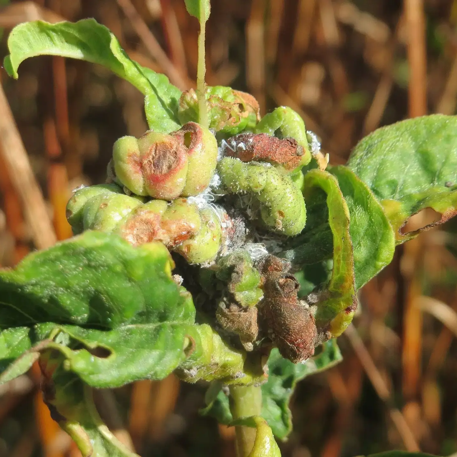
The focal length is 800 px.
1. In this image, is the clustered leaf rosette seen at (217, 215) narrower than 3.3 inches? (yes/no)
yes
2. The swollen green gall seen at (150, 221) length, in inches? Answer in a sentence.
It's about 1.0 inches long.
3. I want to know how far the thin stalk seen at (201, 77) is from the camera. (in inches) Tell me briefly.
5.3 inches.
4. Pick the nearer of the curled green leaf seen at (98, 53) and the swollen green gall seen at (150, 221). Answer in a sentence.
I'd say the swollen green gall.
